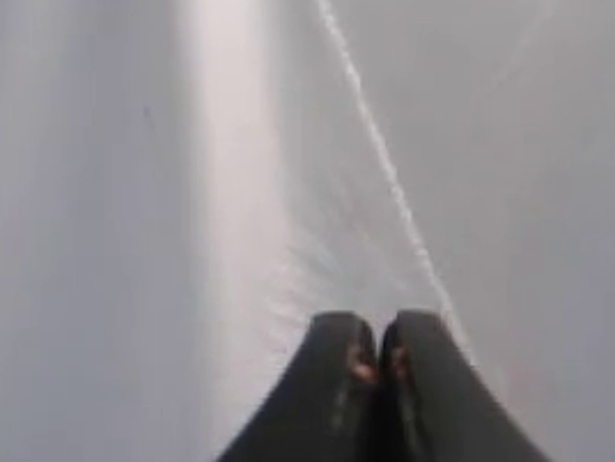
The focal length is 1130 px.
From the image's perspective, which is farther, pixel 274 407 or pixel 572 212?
pixel 572 212

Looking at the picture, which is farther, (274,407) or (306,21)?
(306,21)

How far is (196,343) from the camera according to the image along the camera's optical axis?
2.363ft

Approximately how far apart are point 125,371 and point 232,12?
0.238m

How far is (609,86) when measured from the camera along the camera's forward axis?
69.5 centimetres

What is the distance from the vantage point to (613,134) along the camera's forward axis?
698mm

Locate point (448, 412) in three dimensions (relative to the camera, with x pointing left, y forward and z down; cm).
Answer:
(-1.2, 9.4, 1.5)

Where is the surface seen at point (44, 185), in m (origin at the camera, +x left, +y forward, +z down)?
(0.169, 0.739, -0.030)

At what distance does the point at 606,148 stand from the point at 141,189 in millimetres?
295

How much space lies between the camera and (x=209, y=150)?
70.3cm

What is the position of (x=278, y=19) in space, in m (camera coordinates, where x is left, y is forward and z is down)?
(0.019, 0.718, -0.135)

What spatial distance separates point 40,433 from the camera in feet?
2.483

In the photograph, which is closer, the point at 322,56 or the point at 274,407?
the point at 274,407

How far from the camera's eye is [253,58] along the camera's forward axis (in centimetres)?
71.6

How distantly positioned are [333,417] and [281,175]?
2.051ft

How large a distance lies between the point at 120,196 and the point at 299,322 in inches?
5.48

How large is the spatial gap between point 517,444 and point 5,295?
2.287ft

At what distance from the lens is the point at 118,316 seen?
0.736 m

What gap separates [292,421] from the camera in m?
0.093

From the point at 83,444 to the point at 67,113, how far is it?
0.698 ft

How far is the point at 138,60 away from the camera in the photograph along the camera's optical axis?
711 mm
